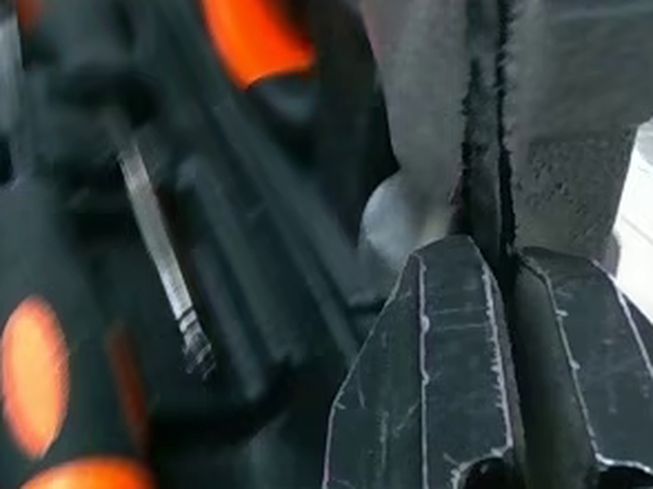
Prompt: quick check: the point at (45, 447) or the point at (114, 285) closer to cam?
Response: point at (45, 447)

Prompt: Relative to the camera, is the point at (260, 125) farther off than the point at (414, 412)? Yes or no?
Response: yes

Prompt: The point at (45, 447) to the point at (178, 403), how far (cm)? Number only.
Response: 2.7

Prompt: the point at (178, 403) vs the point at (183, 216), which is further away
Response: point at (183, 216)

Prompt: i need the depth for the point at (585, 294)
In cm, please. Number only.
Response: 8.3

